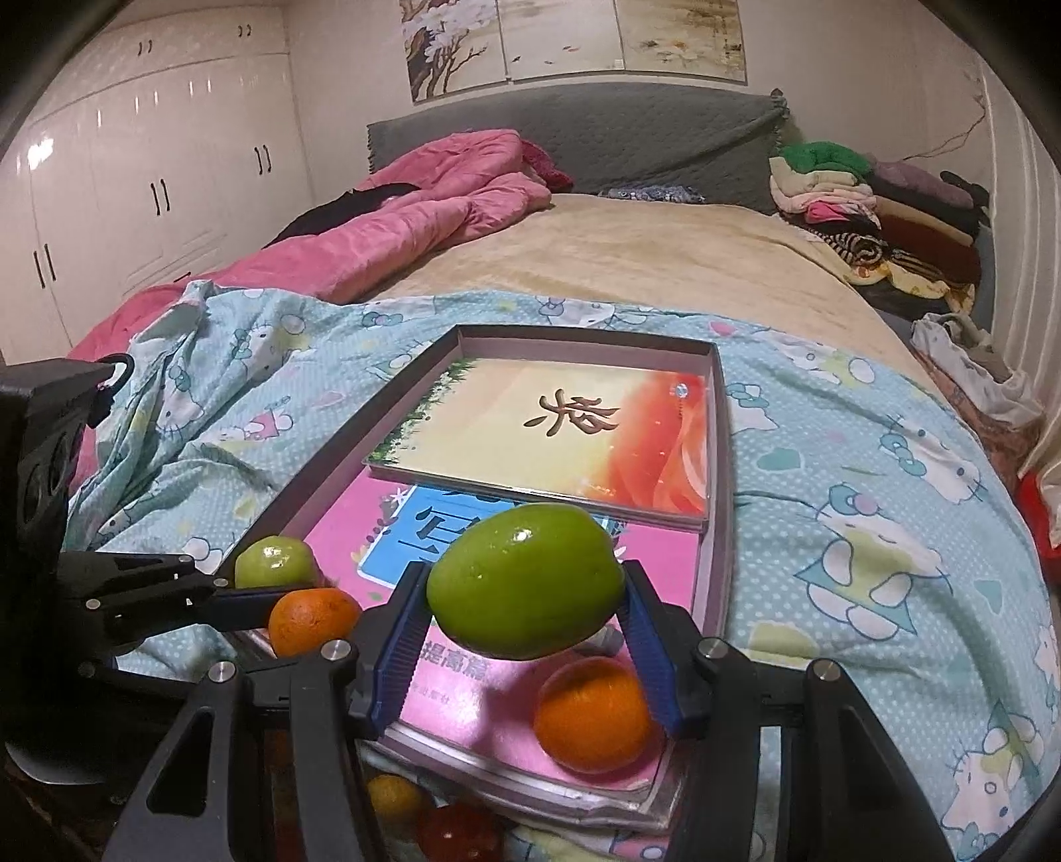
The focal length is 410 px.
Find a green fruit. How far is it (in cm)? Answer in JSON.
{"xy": [532, 579], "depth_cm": 9.4}
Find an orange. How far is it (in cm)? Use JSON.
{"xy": [595, 725], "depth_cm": 9.9}
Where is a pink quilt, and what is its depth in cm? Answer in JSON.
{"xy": [499, 187], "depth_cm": 106.0}
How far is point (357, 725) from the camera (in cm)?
6.0
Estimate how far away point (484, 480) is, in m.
0.22
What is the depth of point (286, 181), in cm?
182.3
